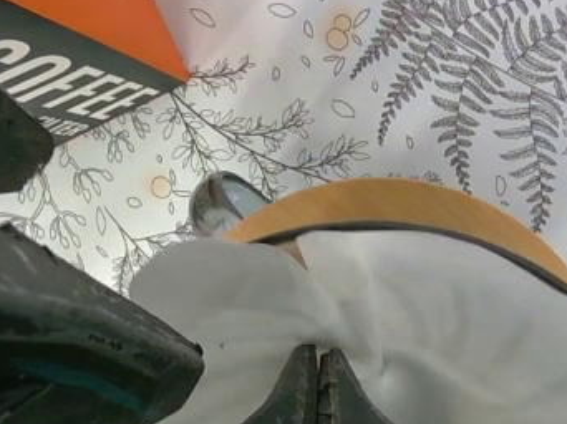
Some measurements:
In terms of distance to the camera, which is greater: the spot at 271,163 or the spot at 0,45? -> spot at 271,163
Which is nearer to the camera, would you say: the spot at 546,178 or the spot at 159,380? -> spot at 159,380
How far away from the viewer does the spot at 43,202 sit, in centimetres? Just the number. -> 28.8
